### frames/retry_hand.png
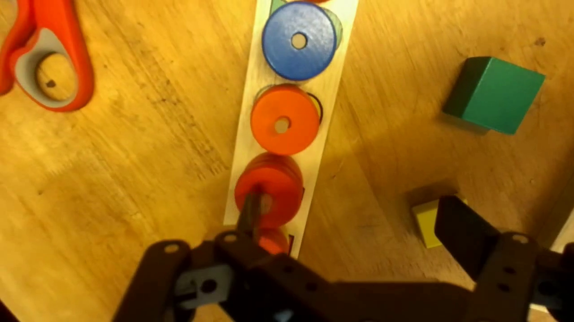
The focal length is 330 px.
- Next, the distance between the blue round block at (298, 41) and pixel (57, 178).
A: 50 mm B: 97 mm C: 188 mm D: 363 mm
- C
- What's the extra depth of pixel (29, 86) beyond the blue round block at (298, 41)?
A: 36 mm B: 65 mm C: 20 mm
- A
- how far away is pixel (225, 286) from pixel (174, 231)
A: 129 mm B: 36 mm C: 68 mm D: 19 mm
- A
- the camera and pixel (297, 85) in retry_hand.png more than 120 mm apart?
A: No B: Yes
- B
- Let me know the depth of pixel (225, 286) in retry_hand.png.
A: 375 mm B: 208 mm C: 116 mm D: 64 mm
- C
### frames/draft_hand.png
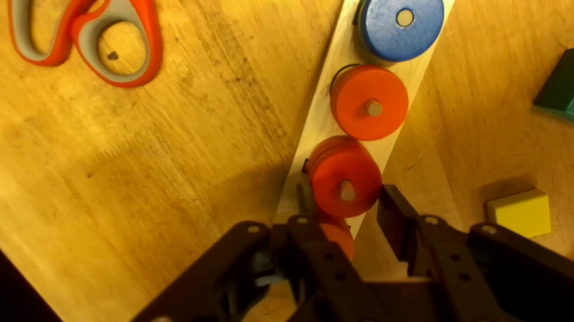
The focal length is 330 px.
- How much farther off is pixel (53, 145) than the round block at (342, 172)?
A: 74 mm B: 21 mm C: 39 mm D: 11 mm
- C
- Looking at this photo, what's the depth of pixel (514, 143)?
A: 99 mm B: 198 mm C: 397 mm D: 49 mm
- B
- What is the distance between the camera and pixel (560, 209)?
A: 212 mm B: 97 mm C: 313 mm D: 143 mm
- A
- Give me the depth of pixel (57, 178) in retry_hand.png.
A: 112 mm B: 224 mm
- B
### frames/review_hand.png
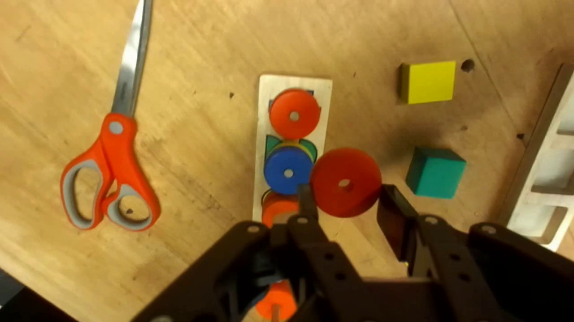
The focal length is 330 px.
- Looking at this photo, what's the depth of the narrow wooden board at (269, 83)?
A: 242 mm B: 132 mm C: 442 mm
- A
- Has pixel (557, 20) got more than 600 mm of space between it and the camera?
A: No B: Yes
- A
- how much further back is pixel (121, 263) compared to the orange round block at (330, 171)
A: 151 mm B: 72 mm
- A
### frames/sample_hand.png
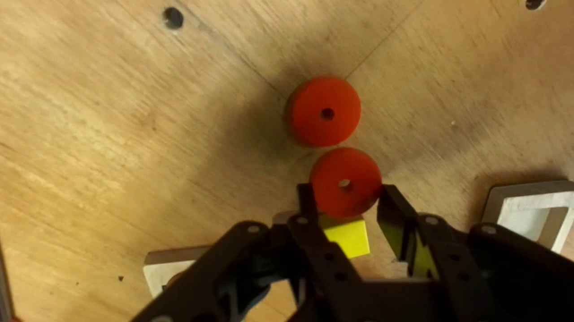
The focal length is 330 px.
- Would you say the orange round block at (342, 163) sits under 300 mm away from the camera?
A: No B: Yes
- B
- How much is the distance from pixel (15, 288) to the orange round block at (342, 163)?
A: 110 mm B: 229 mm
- B
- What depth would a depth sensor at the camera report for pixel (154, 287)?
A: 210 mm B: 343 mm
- A
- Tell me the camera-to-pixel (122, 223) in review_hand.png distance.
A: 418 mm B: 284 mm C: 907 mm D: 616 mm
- B
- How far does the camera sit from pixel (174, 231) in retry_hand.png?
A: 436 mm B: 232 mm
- B
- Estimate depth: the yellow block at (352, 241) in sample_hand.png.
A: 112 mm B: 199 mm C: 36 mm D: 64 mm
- B
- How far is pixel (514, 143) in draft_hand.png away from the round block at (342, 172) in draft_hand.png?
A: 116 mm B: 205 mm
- A
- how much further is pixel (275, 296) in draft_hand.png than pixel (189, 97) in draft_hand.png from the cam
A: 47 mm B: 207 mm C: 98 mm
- A
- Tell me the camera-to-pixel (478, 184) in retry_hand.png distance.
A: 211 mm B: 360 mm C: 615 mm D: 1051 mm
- A
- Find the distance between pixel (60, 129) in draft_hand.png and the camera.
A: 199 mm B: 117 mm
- A
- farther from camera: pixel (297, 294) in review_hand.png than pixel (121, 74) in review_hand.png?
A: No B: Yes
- A
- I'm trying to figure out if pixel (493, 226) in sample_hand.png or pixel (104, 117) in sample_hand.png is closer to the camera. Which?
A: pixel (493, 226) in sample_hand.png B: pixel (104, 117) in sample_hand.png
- A
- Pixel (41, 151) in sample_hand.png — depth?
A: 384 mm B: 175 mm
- B
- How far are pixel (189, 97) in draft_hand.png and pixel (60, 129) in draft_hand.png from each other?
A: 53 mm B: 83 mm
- B
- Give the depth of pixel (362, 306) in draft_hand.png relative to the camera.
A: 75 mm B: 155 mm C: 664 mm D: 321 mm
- A
